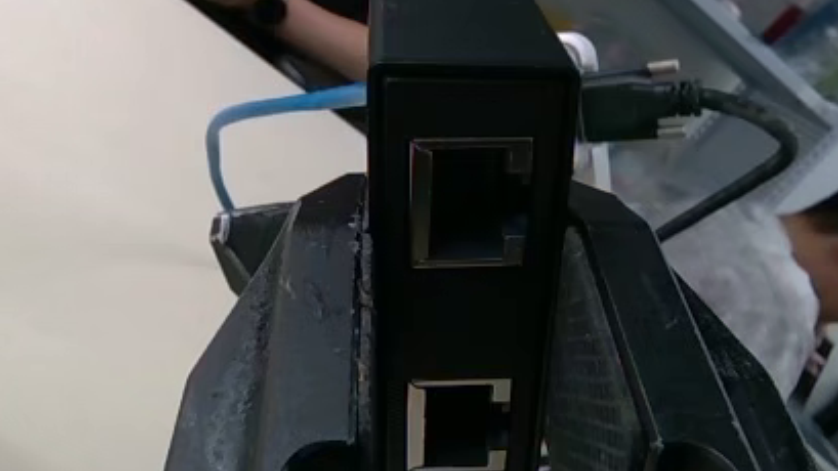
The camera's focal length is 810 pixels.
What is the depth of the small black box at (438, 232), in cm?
8.1
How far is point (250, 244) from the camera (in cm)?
15.2
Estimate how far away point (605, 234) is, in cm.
7.9
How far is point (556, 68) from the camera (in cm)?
7.7
